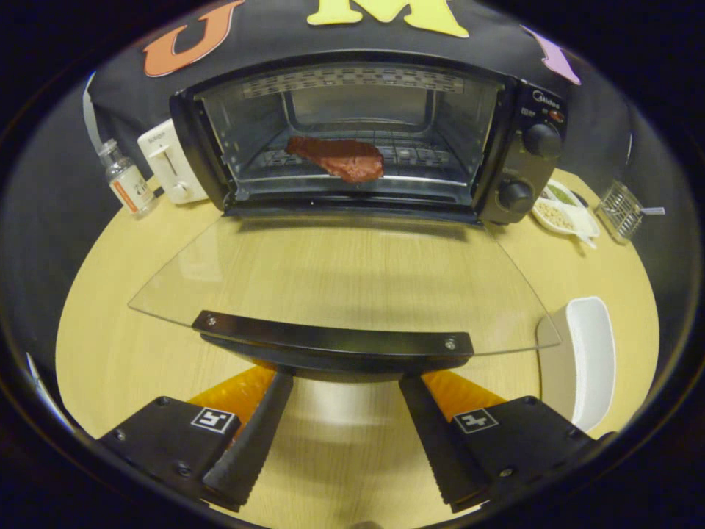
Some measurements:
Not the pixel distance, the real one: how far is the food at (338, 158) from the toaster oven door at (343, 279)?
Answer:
13.2 centimeters
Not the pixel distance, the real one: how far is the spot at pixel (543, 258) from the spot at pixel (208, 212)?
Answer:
43.7 centimeters
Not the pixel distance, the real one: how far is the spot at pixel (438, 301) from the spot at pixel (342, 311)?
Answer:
7.8 centimeters
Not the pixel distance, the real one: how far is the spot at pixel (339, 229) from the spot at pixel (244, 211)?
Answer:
10.6 centimeters
